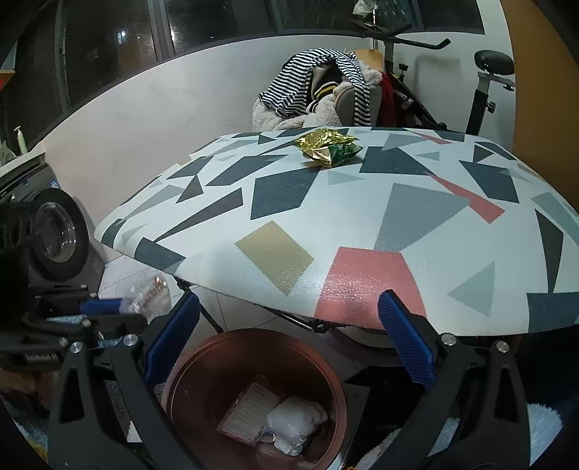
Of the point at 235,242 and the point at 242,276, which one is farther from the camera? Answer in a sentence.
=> Depth comparison of the point at 242,276 and the point at 235,242: the farther is the point at 235,242.
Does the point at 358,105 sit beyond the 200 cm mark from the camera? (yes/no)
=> no
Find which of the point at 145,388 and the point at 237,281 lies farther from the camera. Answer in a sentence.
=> Of the point at 145,388 and the point at 237,281, the one with the larger depth is the point at 237,281.
